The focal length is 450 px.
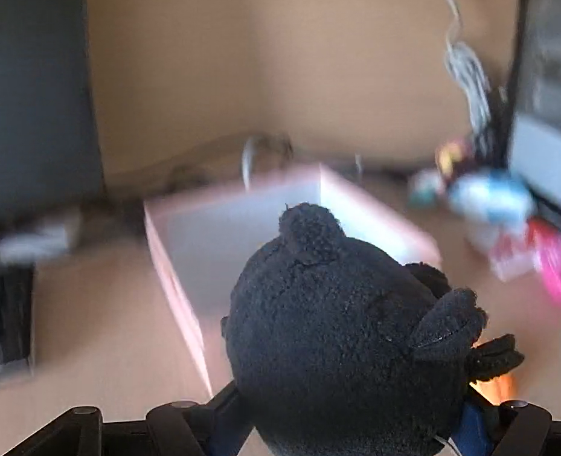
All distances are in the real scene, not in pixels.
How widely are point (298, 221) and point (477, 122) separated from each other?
0.585 m

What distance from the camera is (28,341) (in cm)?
33.5

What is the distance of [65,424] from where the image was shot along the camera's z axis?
0.283ft

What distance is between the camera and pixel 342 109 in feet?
1.894

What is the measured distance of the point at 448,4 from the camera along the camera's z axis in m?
0.537

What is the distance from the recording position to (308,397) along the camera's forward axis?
0.334 feet

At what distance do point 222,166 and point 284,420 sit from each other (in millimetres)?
487

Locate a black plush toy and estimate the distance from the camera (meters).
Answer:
(345,364), 0.100 meters

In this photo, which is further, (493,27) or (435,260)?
(493,27)

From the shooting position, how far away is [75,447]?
0.263ft

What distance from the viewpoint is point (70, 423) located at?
8.7cm

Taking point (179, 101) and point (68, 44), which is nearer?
point (68, 44)

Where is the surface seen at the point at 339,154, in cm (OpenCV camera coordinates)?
(7.7, -10.0, 60.4)

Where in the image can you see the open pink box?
(177,261)

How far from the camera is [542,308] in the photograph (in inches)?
14.51

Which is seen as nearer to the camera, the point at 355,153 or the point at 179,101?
the point at 179,101

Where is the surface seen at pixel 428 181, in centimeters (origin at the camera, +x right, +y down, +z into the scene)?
(18.3, -6.0, 54.5)

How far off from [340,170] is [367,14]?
0.689 ft

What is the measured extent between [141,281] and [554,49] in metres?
0.548
